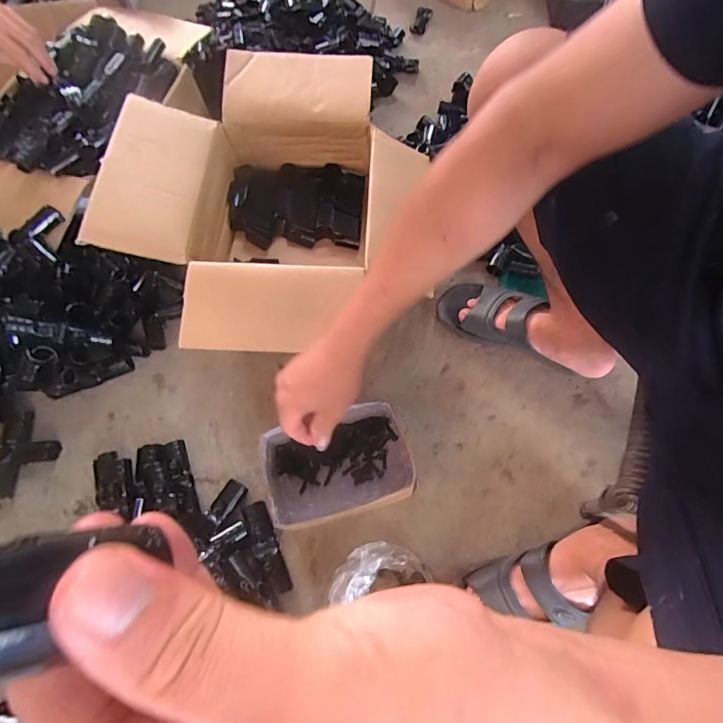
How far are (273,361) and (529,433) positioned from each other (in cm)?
44.4

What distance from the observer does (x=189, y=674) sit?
0.350 ft

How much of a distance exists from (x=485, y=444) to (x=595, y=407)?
19.9 centimetres

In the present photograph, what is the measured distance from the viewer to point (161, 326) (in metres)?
0.826

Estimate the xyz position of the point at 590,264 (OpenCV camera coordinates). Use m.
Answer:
(0.243, -0.103, 0.444)

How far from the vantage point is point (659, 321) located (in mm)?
410

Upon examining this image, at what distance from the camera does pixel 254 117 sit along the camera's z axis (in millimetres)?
836

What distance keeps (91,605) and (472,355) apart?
2.299ft

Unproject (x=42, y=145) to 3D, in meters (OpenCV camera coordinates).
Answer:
(-0.534, -0.368, 0.813)

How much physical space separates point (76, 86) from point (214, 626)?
1073 millimetres

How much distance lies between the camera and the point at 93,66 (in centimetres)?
88.1

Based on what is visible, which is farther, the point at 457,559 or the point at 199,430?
the point at 199,430

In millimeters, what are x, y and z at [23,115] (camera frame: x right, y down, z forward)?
(-602, -445, 867)

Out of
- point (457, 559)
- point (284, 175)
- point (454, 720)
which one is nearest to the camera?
point (454, 720)

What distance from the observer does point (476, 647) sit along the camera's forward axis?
0.120 m

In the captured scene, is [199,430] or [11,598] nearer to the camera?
[11,598]

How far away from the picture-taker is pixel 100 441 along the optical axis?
77.7cm

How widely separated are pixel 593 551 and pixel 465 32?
3.924ft

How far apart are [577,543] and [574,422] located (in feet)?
0.708

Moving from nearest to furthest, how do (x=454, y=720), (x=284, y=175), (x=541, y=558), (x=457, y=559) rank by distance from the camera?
1. (x=454, y=720)
2. (x=541, y=558)
3. (x=457, y=559)
4. (x=284, y=175)

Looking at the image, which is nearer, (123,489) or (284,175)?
(123,489)

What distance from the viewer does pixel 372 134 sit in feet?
2.545

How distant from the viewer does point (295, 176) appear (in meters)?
0.887
